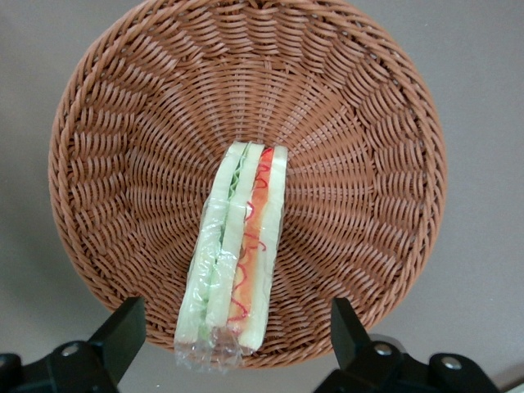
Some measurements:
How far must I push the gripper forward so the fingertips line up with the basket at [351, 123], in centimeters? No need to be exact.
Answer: 11 centimeters
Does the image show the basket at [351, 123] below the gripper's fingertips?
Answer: No
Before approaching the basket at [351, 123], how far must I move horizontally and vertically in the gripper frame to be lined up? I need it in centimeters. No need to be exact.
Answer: Right 8 centimeters, up 10 centimeters
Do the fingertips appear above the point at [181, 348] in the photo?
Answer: Yes
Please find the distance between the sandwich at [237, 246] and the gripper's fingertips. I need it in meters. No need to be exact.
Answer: 0.04 meters
